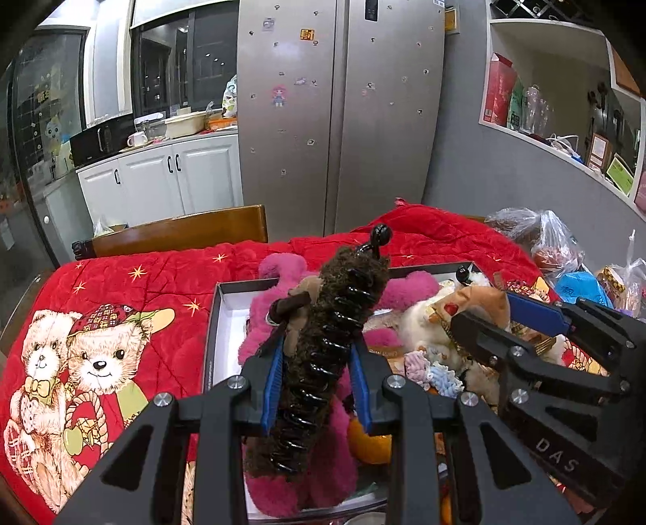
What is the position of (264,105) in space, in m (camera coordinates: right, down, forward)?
(-0.206, -0.650, 0.810)

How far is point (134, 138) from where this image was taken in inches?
44.32

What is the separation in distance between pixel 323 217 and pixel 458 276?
1068 millimetres

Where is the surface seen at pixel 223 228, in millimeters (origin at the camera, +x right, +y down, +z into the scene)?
(-166, -75, 417)

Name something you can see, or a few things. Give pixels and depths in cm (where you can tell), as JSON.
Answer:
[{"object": "pink plush", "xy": [262, 308]}, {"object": "box", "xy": [215, 323], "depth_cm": 20.5}]

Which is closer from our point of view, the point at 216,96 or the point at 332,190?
the point at 332,190

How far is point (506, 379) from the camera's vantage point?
0.233ft

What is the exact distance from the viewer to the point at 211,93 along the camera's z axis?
1331mm

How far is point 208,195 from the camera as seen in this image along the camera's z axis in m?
1.41

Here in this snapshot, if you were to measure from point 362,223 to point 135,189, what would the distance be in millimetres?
1456

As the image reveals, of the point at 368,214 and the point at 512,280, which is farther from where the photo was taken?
the point at 368,214

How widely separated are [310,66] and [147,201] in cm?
129.5

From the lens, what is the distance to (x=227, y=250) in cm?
33.0

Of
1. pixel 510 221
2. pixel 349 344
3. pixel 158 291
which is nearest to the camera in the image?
pixel 349 344

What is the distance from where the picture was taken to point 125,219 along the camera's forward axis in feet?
4.46

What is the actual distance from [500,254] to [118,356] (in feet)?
1.91

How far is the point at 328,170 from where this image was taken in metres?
1.04

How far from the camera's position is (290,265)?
217 millimetres
